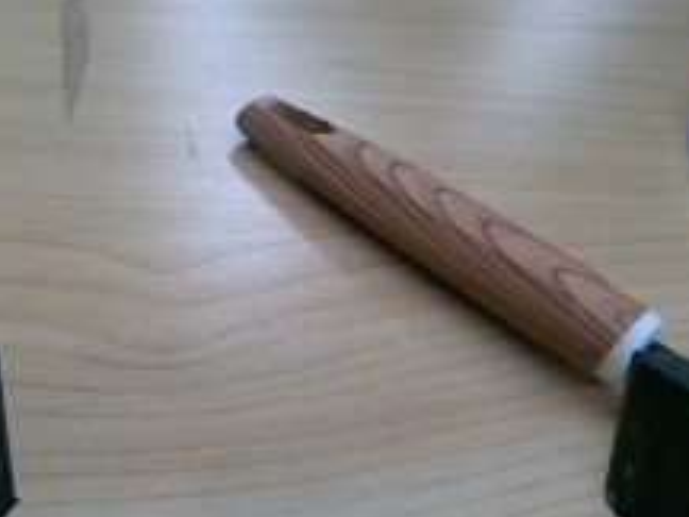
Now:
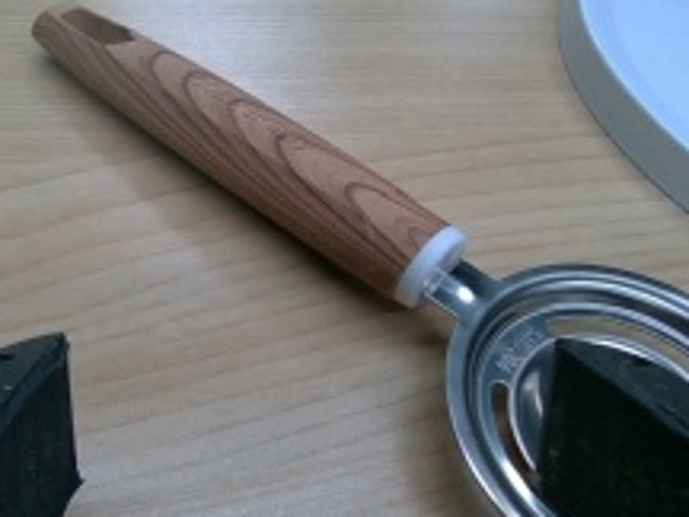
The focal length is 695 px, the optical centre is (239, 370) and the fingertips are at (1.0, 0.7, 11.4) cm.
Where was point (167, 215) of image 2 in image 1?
[370, 286]
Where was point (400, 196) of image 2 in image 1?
[600, 280]
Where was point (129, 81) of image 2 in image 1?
[336, 166]
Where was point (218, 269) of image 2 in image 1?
[424, 337]
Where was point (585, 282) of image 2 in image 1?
out of view
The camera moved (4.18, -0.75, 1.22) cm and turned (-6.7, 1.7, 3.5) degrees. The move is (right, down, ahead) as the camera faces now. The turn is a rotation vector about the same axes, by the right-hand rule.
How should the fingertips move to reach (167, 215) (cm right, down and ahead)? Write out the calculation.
Same point in image 1: (370, 286)
Lens distortion: small
With the camera's turn undone = (370, 286) rotated by (6.7, -1.7, -3.5) degrees = (343, 195)
Parallax in x = 343 - 167 = 176 px
Pixels from centre = 343 - 239 = 104 px
Depth = (focal length · move right - pixels from centre · move ahead) / parallax = (695 · 4.18 - 104 · 1.22) / 176 = (2905.1 - 126.88) / 176 = 2778.22 / 176 = 15.8 cm
Right of the camera = (x - centre x) · depth / focal length = (167 - 239) · 15.8 / 695 = -1.6 cm
Down from the camera = (y - centre y) · depth / focal length = (215 - 370) · 15.8 / 695 = -3.5 cm
From the fingertips = (right, down, depth) - fingertips = (-1.6, -3.5, 15.8) - (1.0, 0.7, 11.4) = (-2.6, -4.2, 4.4) cm
Between the fingers? no
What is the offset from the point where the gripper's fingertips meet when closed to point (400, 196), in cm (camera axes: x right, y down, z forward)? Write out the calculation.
Same point in image 1: (600, 280)
Lens distortion: small
With the camera's turn undone = (600, 280) rotated by (6.7, -1.7, -3.5) degrees = (574, 176)
Parallax in x = 574 - 400 = 174 px
Pixels from centre = 574 - 239 = 335 px
Depth = (focal length · move right - pixels from centre · move ahead) / parallax = (695 · 4.18 - 335 · 1.22) / 174 = (2905.1 - 408.7) / 174 = 2496.4 / 174 = 14.3 cm
Right of the camera = (x - centre x) · depth / focal length = (400 - 239) · 14.3 / 695 = 3.3 cm
Down from the camera = (y - centre y) · depth / focal length = (196 - 370) · 14.3 / 695 = -3.6 cm
From the fingertips = (right, down, depth) - fingertips = (3.3, -3.6, 14.3) - (1.0, 0.7, 11.4) = (2.3, -4.3, 2.9) cm
Between the fingers? no
